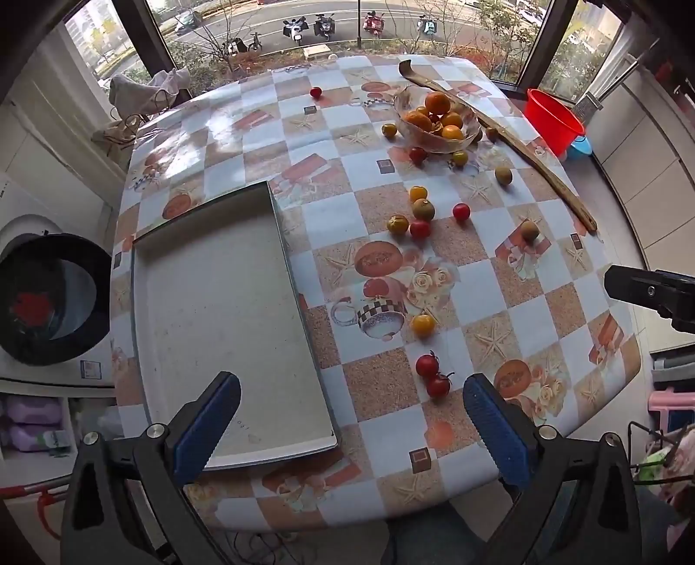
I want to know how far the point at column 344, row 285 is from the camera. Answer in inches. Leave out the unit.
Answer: 11.0
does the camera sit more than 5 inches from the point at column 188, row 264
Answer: Yes.
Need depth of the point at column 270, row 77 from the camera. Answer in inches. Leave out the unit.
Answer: 14.8
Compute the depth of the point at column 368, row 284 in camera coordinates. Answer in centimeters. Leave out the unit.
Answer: 27.9
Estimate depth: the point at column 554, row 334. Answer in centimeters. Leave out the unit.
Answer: 25.8
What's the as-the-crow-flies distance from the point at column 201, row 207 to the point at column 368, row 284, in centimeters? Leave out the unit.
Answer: 22.0
